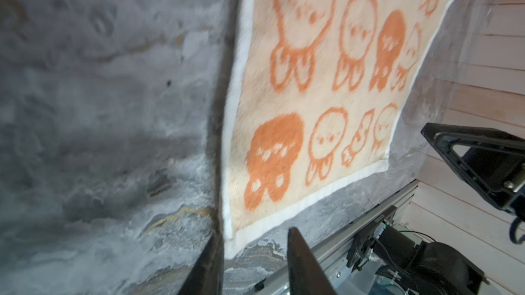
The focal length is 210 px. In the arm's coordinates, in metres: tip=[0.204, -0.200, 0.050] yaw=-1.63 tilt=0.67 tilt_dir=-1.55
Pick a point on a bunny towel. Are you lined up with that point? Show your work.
Bunny towel: pixel (318, 91)
Going straight down, the gripper lands at: (212, 191)
Error right in the image ≈ 0.080 m
Error up in the image ≈ 0.044 m
Image right, in the arm's axes = (cos(yaw), sin(yaw)) = (cos(-1.63), sin(-1.63)) = (-0.059, -0.998)
Image up, in the arm's axes = (-sin(yaw), cos(yaw)) = (0.998, -0.059)
Move = error right × image right + error up × image up = 0.080 × (-0.059, -0.998) + 0.044 × (0.998, -0.059) = (0.039, -0.082) m
Goal = tip + move = (0.204, -0.200) + (0.039, -0.082) = (0.243, -0.282) m
Length of the move = √(0.039² + (-0.082)²) = 0.091 m
Lined up (within 0.02 m)? 0.091 ≥ 0.02, so no
